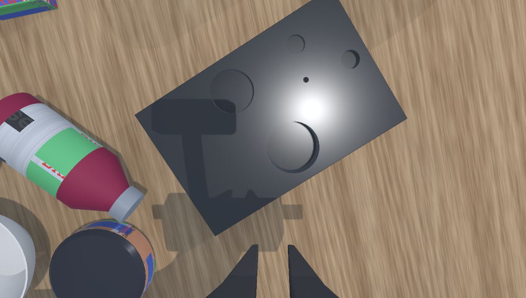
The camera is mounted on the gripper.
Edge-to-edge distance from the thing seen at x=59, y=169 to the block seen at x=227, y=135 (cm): 3.1
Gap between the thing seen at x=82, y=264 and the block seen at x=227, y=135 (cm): 6.2
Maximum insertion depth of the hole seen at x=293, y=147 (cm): 1.8
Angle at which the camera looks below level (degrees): 84
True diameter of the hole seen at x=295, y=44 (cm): 1.6
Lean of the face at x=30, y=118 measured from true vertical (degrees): 42
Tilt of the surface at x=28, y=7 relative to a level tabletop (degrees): 90
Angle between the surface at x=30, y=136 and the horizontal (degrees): 25
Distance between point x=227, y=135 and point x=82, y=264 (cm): 16.8
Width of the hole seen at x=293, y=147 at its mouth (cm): 4.5
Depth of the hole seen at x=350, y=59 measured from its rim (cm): 0.8
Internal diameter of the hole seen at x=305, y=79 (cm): 0.5
